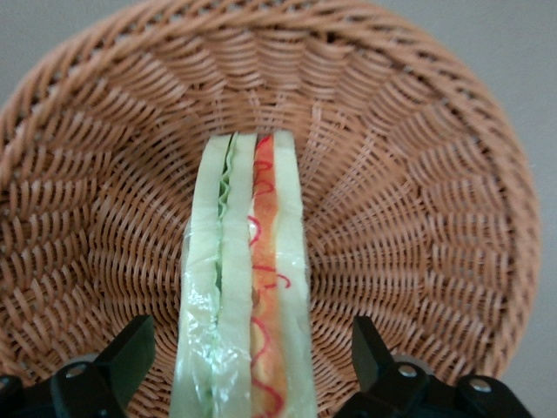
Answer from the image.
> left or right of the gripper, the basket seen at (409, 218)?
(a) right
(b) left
(a)
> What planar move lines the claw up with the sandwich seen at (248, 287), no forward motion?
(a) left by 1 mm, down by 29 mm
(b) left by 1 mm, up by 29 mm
(b)
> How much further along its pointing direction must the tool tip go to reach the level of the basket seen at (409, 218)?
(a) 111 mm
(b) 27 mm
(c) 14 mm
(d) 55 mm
(d)
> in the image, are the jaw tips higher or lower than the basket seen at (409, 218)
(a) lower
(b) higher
(a)
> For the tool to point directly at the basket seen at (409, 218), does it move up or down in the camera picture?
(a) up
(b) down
(a)
